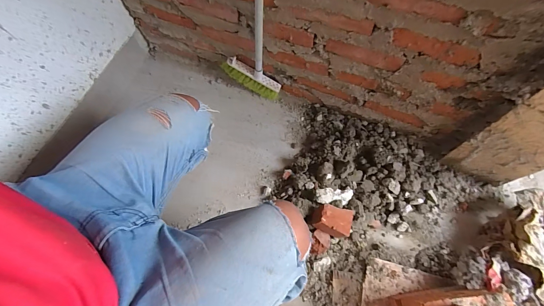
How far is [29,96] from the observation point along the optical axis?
625 mm

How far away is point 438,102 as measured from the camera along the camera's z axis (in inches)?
23.48

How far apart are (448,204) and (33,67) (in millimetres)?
1021

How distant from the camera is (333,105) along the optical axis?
0.76m

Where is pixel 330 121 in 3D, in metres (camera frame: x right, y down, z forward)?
(0.160, -0.086, 0.766)

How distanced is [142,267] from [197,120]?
26.4 centimetres

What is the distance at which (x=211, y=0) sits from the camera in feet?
2.00

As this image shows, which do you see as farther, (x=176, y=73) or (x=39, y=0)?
(x=176, y=73)

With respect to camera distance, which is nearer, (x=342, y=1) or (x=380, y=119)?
(x=342, y=1)

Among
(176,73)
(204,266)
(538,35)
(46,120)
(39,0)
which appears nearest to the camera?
(204,266)

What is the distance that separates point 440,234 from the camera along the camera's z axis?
0.68 metres

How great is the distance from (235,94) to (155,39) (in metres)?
0.30

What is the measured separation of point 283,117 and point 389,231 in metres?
0.41

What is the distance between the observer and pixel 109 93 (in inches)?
31.28

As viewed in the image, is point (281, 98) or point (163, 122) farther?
point (281, 98)

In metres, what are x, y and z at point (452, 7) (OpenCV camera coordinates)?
(0.276, -0.222, 0.426)

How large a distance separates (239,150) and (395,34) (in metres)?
0.46

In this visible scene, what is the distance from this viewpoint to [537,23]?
402 mm

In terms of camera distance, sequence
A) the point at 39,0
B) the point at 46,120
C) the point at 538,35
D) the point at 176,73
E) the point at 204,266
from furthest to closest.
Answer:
the point at 176,73 → the point at 46,120 → the point at 39,0 → the point at 538,35 → the point at 204,266

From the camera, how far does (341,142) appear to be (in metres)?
0.72

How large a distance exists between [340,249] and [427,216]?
237 mm

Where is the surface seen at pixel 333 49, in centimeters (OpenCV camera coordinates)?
(13.1, -21.9, 59.1)

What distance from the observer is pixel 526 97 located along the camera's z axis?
0.47 meters
